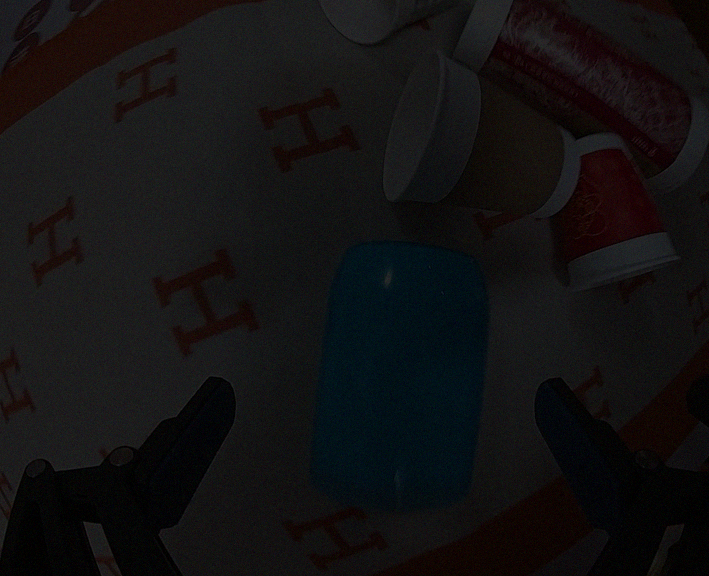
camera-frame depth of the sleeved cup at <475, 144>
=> 14.0 centimetres
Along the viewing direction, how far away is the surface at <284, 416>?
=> 18.7 centimetres
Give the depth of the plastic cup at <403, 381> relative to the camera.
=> 13.8 centimetres
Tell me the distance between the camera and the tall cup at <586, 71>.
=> 14.9 centimetres
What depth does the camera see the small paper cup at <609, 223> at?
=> 15.5 centimetres
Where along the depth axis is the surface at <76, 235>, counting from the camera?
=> 17.6 centimetres
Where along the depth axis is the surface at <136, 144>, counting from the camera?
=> 18.2 centimetres
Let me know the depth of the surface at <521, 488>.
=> 20.0 centimetres
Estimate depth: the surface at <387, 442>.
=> 13.5 centimetres
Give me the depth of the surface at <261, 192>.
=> 19.1 centimetres
